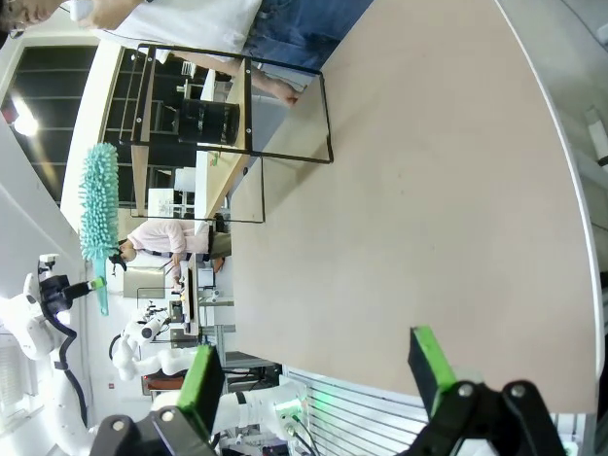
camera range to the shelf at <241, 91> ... 58.4 centimetres
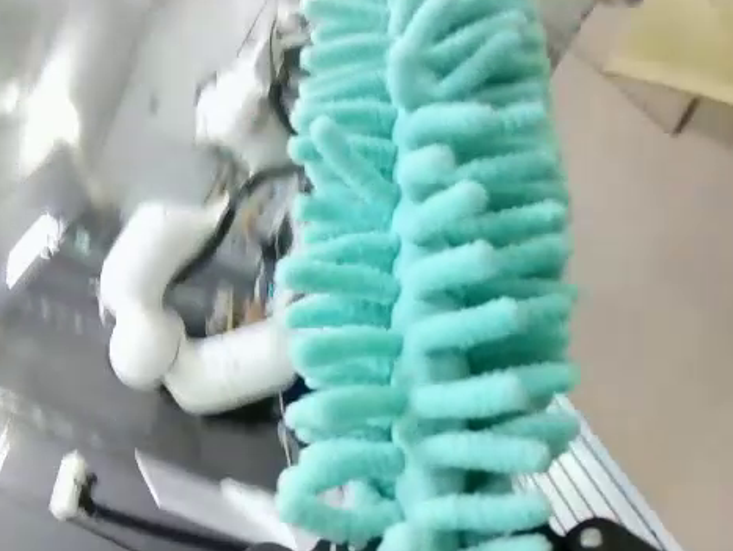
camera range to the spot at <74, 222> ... 491.5 centimetres
